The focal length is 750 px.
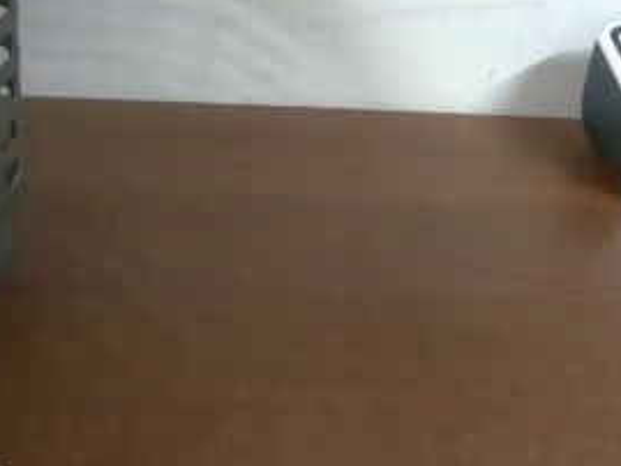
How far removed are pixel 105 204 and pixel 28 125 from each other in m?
0.139

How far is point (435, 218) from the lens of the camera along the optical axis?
1.575 feet

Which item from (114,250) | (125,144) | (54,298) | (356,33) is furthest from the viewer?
(356,33)

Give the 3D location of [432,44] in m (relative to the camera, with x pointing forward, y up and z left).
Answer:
(0.599, 0.152, -0.098)

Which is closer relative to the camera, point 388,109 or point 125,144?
point 125,144

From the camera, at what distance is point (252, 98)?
0.627 meters

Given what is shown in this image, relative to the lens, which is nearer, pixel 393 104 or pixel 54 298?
pixel 54 298

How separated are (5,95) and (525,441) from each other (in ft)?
0.988

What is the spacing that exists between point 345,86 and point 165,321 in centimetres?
30.6

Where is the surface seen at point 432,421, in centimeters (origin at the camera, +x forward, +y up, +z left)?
(33.4, -8.3, -5.4)

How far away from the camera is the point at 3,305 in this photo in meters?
0.389

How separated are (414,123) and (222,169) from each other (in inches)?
6.66

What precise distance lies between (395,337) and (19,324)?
0.620 ft

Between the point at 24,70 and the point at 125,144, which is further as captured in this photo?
the point at 24,70

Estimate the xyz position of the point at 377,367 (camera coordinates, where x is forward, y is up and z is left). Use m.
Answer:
(0.362, -0.064, -0.032)

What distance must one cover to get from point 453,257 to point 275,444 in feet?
0.574

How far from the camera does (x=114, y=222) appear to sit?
46.0cm

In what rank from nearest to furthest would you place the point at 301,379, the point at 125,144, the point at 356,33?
the point at 301,379
the point at 125,144
the point at 356,33

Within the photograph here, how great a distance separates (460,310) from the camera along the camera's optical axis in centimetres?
40.1

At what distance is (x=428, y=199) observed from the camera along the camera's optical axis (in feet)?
1.641

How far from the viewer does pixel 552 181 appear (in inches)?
20.70

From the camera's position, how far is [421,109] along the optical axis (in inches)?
24.64

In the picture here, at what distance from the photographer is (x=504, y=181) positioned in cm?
52.3
